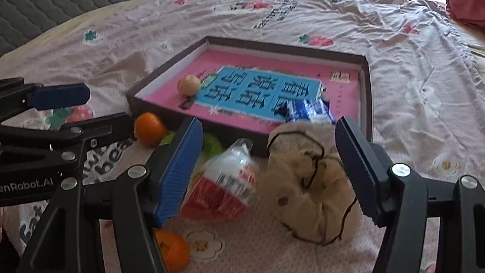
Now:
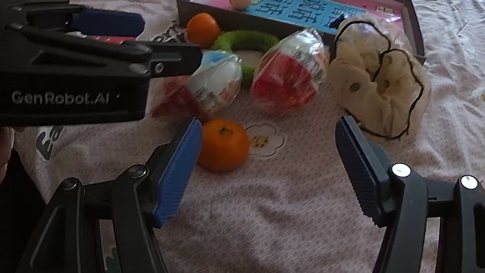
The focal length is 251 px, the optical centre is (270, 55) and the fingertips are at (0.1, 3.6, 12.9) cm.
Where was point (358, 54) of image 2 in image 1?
[288, 165]
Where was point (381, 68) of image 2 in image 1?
[317, 172]
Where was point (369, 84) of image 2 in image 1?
[298, 197]
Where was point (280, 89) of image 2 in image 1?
[207, 211]
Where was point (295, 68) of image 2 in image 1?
[218, 193]
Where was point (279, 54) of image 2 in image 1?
[204, 179]
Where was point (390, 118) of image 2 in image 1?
[322, 226]
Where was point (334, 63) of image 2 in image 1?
[263, 176]
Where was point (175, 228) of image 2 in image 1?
out of view
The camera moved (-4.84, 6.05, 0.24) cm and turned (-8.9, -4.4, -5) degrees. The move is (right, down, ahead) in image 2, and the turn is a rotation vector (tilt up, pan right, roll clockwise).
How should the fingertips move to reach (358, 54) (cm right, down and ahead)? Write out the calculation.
Same point in image 1: (288, 165)
Lens distortion: too large to triangulate
Depth ≈ 19.1 cm
Right of the camera ≈ 6.9 cm
Down from the camera ≈ -0.1 cm
Offset = (right, down, depth) - fingertips = (6.9, -0.1, 19.1) - (0.1, 3.6, 12.9) = (6.8, -3.7, 6.2) cm
Between the fingers? no
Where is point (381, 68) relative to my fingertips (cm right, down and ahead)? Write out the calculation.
Same point in image 1: (317, 172)
Lens distortion: too large to triangulate
Depth ≈ 20.0 cm
Right of the camera ≈ 9.5 cm
Down from the camera ≈ 1.1 cm
Offset = (right, down, depth) - fingertips = (9.5, 1.1, 20.0) - (0.1, 3.6, 12.9) = (9.4, -2.5, 7.1) cm
Between the fingers? no
